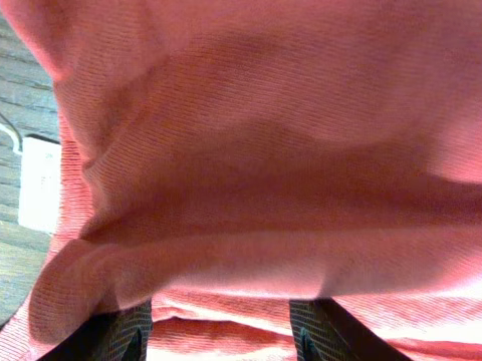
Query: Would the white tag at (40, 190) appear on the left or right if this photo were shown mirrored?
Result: right
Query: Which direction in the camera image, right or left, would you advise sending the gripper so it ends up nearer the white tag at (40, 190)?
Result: left
